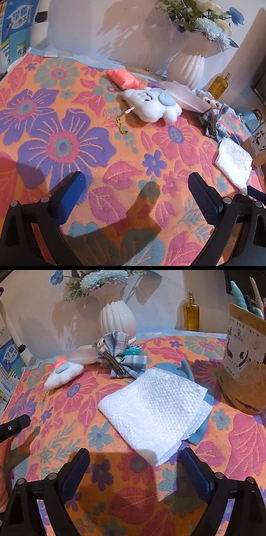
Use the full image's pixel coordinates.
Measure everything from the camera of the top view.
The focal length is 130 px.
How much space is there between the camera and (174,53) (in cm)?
33.0

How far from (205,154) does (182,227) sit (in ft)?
0.436

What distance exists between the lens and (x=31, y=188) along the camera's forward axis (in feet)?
0.277

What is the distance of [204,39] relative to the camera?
192mm

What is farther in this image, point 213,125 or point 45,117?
point 213,125

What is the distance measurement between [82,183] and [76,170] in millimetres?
18

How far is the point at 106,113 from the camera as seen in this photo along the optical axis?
0.177m

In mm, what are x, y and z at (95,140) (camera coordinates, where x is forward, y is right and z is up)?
(144, -43, -9)

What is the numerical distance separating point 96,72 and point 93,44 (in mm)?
143

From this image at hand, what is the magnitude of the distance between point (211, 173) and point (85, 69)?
305 millimetres

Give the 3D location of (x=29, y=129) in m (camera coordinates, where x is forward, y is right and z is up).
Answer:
(0.119, -0.127, 0.006)

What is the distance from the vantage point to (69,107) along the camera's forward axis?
16.2 centimetres

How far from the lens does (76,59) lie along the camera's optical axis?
244 mm

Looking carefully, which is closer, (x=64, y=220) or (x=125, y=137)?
(x=64, y=220)

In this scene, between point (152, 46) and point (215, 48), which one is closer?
point (215, 48)

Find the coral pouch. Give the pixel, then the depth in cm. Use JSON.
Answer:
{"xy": [123, 79], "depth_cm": 21.1}

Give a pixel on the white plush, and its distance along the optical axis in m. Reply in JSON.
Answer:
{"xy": [153, 103], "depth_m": 0.172}

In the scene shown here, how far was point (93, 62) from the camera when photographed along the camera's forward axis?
0.268m

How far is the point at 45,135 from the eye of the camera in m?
0.124
